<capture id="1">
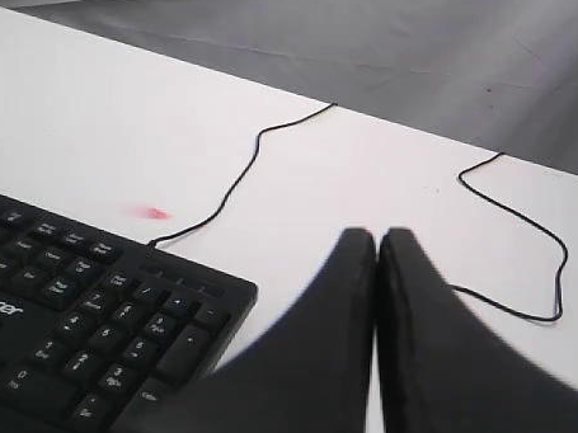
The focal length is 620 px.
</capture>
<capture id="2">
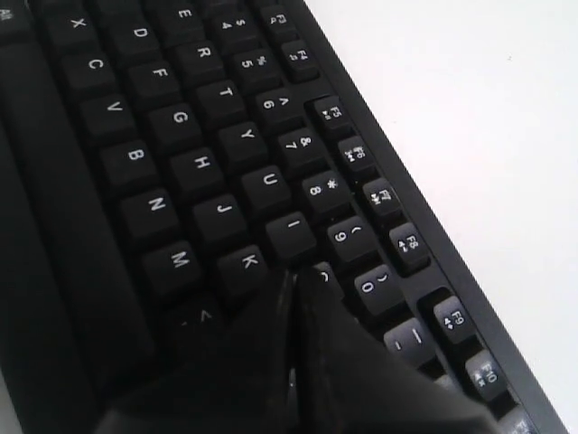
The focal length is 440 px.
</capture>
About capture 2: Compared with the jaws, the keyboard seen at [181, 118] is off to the left.
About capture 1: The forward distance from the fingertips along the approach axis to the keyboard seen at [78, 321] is 177 millimeters.
